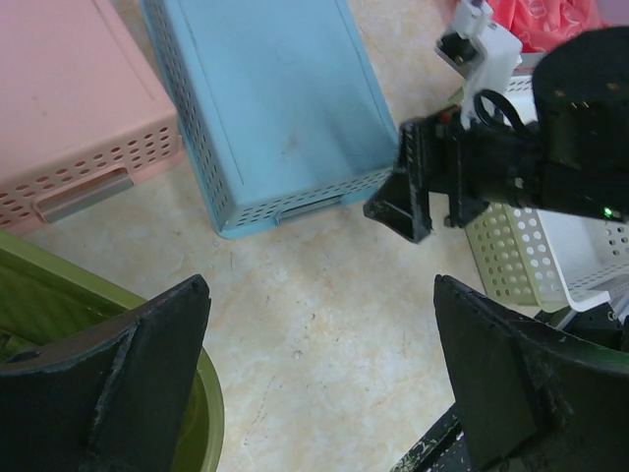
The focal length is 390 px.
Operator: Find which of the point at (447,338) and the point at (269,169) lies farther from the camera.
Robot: point at (269,169)
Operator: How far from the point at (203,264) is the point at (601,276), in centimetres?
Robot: 49.1
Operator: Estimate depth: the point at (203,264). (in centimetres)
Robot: 38.9
